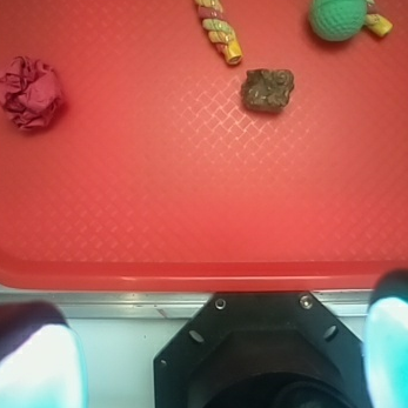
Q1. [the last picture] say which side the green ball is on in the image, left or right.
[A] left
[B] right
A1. [B] right

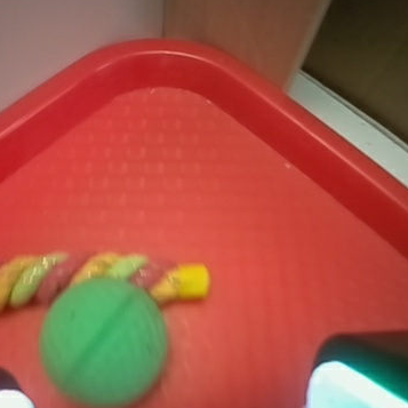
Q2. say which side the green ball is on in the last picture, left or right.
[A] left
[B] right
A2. [A] left

